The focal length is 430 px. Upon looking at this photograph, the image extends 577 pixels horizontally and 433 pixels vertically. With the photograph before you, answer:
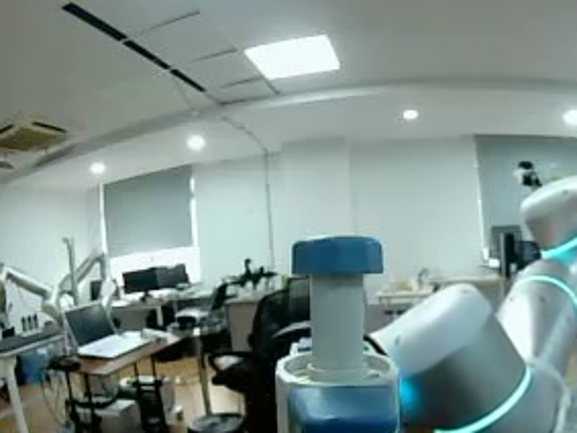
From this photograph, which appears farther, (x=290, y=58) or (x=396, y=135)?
(x=396, y=135)

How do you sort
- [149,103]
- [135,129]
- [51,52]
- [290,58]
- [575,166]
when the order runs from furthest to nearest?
1. [575,166]
2. [135,129]
3. [149,103]
4. [290,58]
5. [51,52]

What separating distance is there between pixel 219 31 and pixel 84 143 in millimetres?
2457

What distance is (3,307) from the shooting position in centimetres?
243.9

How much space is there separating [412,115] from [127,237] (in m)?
4.206

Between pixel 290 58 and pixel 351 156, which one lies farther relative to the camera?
pixel 351 156

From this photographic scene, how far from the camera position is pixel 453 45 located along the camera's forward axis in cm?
291.1

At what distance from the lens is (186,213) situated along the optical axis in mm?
5870

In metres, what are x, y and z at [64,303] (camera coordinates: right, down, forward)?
(-1.837, 0.595, 3.143)

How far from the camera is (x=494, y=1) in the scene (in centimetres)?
220.4

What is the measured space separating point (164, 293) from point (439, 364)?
5.702 meters

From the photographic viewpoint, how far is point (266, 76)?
3432 mm

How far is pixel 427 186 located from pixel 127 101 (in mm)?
3525

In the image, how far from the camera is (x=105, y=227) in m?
6.149

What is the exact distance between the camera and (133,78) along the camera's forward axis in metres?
3.157

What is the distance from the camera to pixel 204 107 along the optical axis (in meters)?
4.078

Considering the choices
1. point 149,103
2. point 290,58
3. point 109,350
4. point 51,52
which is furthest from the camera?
point 149,103

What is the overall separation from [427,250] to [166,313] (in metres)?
3.382

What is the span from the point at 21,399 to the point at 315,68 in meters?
4.120

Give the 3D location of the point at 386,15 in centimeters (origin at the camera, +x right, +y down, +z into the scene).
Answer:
(57.1, -132.7, 253.1)

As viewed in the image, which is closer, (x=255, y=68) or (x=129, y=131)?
(x=255, y=68)

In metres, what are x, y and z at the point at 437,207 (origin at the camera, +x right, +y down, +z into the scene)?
(1.798, -0.160, 5.096)

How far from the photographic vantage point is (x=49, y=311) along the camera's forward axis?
2499 millimetres
